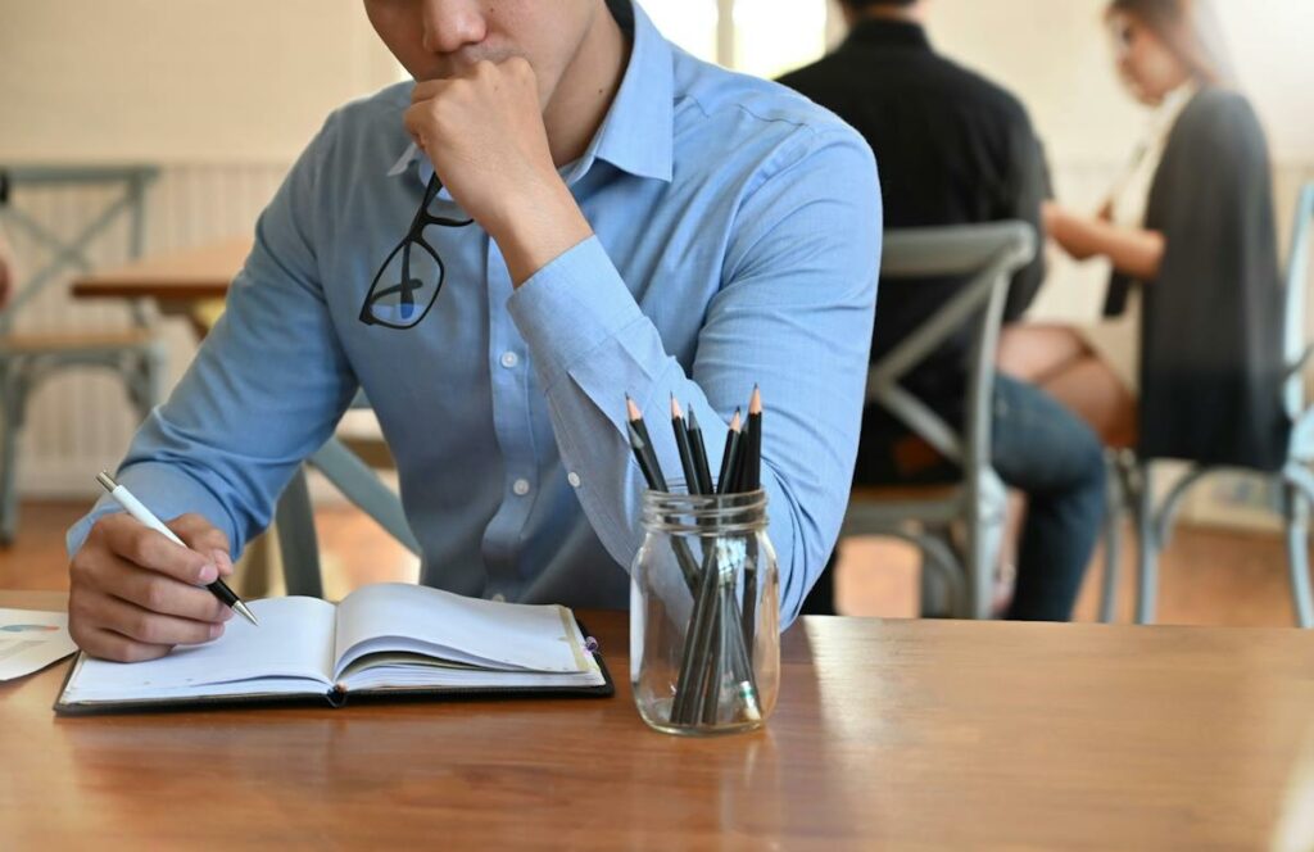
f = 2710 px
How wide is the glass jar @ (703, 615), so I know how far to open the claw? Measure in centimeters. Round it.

8 centimetres, roughly.

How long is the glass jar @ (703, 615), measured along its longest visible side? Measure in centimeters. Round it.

13 centimetres, roughly.

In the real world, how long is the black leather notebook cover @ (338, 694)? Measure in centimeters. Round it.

close to 31 centimetres

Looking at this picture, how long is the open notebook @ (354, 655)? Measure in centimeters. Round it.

29 centimetres or so.

